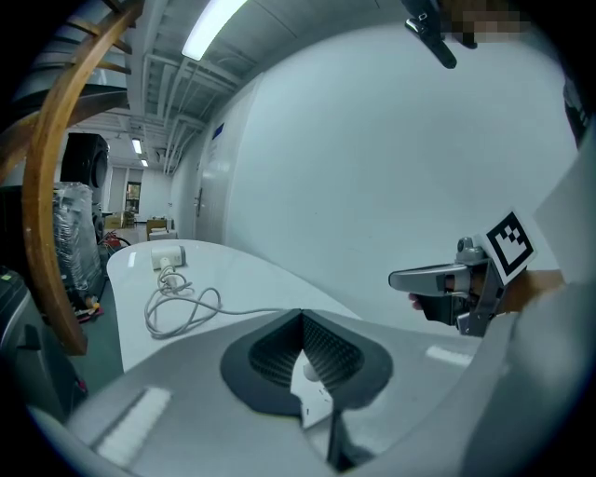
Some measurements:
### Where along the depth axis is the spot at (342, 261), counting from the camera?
428 millimeters

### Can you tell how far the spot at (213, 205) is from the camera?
1069 millimeters

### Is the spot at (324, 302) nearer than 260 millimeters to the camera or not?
no

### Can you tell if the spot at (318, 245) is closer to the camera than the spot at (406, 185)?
no

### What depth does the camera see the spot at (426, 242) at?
286 millimeters

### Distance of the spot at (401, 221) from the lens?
324 millimeters

